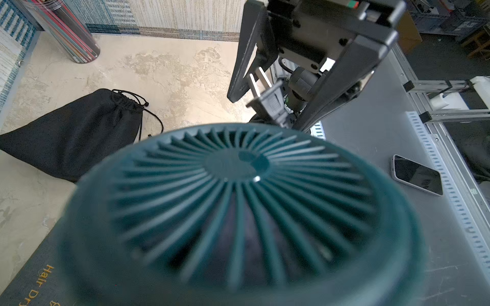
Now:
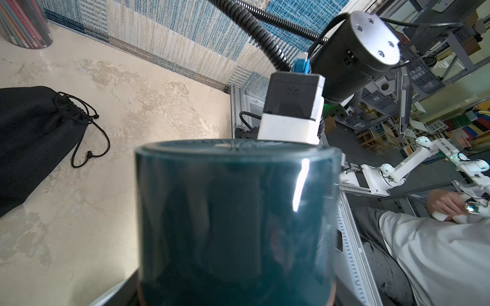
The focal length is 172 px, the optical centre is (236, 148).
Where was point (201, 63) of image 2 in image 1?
[225, 18]
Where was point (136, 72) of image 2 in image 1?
[168, 52]
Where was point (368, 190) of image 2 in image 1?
[486, 111]
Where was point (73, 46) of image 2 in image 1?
[115, 48]
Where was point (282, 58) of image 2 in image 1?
moved
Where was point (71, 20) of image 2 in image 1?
[108, 25]
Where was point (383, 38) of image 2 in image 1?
out of view
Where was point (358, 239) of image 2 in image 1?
[470, 178]
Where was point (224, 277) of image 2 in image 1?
moved
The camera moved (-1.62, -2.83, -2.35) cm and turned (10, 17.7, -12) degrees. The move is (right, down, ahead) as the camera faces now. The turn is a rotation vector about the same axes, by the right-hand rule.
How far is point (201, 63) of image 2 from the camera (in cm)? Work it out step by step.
Match in image 1: (225, 18)
Lens distortion: small, but non-square pixels can throw off triangulation
Depth ≈ 64.4 cm
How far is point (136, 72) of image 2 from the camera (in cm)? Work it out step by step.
Match in image 1: (168, 52)
Lens distortion: small, but non-square pixels can throw off triangulation
Depth ≈ 53.2 cm
